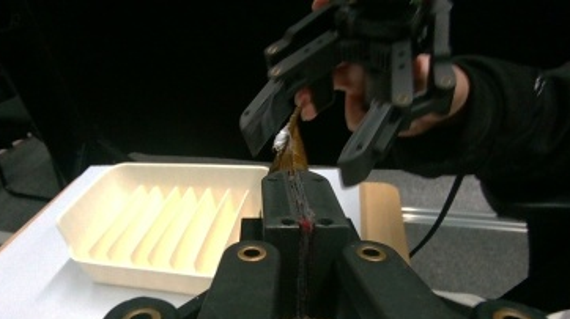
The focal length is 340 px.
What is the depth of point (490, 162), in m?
0.318
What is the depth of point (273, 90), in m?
0.197
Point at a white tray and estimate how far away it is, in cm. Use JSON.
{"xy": [150, 227], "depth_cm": 39.6}
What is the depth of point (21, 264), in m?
0.460
